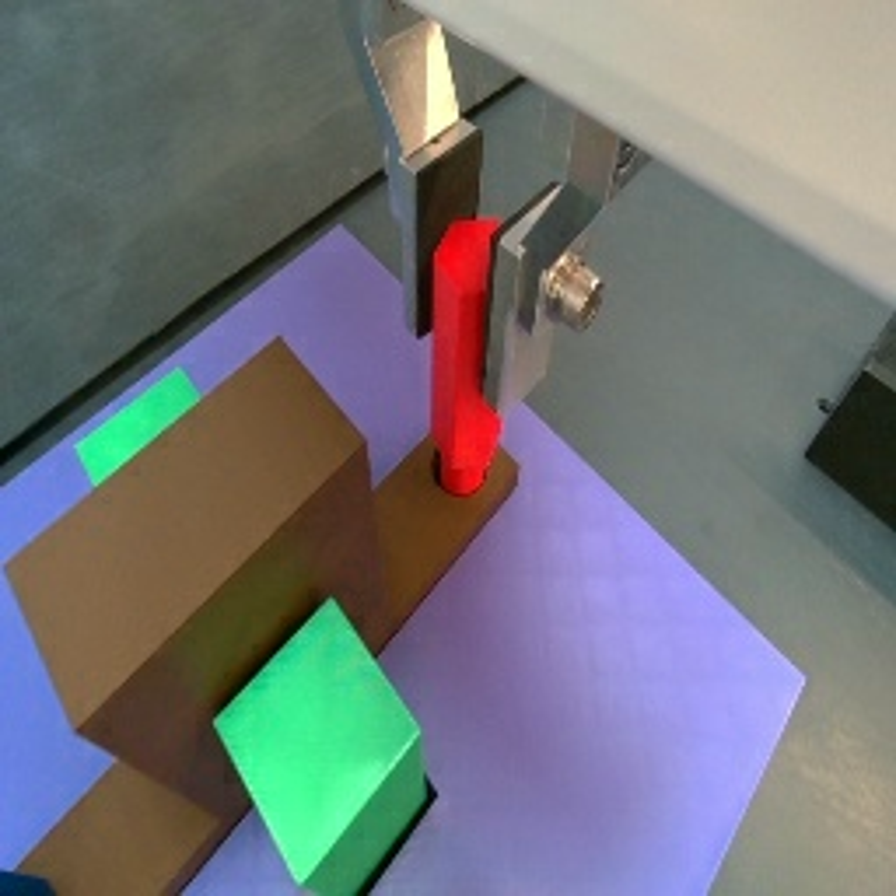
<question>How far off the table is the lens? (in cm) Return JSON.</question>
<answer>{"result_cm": 22.1}</answer>
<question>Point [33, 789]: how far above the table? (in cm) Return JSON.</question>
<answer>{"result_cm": 5.5}</answer>
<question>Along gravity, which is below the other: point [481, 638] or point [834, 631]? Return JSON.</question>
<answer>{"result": "point [834, 631]"}</answer>
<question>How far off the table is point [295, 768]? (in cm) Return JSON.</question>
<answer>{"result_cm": 10.8}</answer>
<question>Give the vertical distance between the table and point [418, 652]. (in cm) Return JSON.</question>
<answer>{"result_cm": 5.4}</answer>
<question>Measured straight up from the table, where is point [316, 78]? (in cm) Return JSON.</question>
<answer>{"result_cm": 4.7}</answer>
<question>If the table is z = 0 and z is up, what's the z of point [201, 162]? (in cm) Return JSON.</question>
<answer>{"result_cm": 4.3}</answer>
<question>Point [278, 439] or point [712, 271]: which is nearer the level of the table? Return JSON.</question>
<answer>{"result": "point [712, 271]"}</answer>
